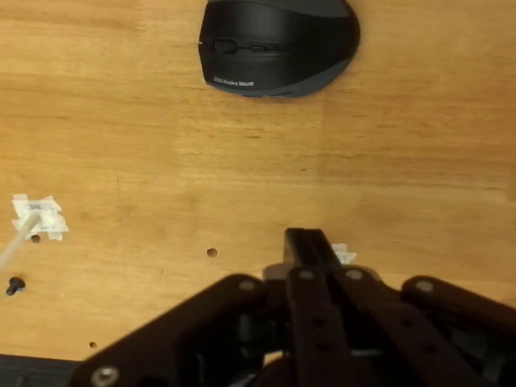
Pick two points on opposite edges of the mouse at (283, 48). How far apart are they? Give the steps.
Physical size ≈ 10.4 cm
Edge pixels: (198, 48), (357, 48)
Apparent size = 357 - 198 = 159 px
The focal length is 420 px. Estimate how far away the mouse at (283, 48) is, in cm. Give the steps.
Distance = focal length · physical size / apparent size = 420 · 10.4 / 159 = 27.5 cm
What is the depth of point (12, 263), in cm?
39.8
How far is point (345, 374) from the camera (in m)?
0.078
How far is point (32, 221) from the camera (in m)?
0.359
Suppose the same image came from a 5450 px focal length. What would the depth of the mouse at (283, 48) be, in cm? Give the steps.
Distance = focal length · physical size / apparent size = 5450 · 10.4 / 159 = 356.5 cm
